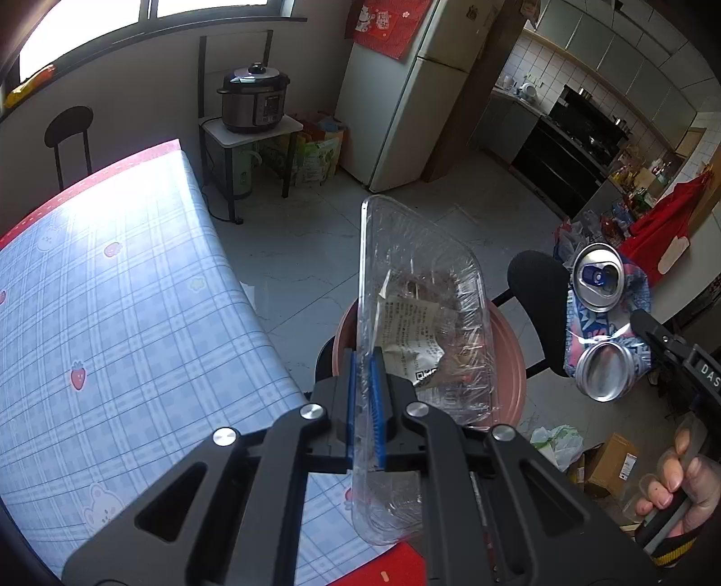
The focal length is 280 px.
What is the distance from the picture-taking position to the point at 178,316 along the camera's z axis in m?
0.224

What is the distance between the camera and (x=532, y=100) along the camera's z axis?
2150 mm

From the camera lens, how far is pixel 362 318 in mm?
132

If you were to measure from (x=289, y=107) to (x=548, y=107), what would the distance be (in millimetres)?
2920

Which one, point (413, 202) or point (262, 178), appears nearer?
point (262, 178)

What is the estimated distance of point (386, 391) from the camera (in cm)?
8.9

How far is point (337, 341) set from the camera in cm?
28.7

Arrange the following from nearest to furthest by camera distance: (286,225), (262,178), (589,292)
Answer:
(589,292) → (286,225) → (262,178)

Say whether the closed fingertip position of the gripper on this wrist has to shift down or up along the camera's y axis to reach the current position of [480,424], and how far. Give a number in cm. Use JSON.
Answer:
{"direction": "down", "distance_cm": 4.7}

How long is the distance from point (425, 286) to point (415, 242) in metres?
0.032

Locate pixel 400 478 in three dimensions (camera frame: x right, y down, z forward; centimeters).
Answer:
(2.0, 9.5, 11.5)

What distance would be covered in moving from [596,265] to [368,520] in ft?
0.777

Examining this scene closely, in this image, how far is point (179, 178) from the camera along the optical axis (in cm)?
32.0

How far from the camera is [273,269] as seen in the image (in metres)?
1.148

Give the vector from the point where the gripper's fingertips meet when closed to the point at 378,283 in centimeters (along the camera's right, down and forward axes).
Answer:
(1.0, -3.8, 1.9)

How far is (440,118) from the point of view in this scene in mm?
1361

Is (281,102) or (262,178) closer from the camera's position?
(281,102)

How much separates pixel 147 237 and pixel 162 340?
5.58 inches

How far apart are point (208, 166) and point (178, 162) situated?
111.1cm

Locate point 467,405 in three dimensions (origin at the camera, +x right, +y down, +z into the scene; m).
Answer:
(0.063, 0.068, 0.145)

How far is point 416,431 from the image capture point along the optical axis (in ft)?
0.240

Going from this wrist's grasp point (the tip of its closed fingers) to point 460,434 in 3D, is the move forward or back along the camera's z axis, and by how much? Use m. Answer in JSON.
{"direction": "back", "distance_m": 0.060}

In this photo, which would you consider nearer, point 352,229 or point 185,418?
point 185,418

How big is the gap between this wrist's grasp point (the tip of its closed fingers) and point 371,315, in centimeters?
2.3

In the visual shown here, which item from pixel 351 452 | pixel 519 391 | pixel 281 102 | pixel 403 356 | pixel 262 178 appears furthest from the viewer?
pixel 262 178

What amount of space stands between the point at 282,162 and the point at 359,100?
1.780ft

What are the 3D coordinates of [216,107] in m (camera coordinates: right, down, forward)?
(-0.704, -0.885, 1.001)
